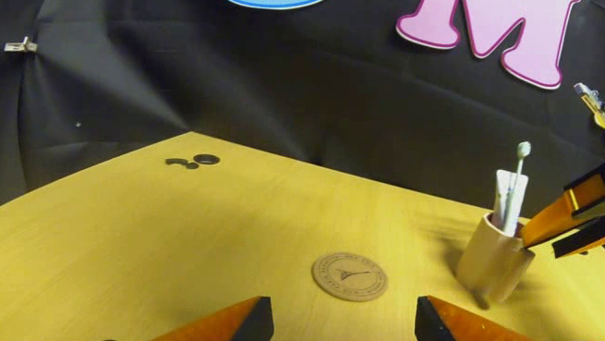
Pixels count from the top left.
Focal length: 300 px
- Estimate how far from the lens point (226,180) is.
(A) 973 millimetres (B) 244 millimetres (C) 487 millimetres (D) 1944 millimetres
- C
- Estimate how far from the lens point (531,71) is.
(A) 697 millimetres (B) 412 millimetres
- B
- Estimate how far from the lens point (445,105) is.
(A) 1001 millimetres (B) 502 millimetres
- B
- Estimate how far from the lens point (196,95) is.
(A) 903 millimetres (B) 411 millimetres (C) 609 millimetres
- C
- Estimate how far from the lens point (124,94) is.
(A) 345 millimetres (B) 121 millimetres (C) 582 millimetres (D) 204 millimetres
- C
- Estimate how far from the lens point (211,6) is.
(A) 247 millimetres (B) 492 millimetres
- B
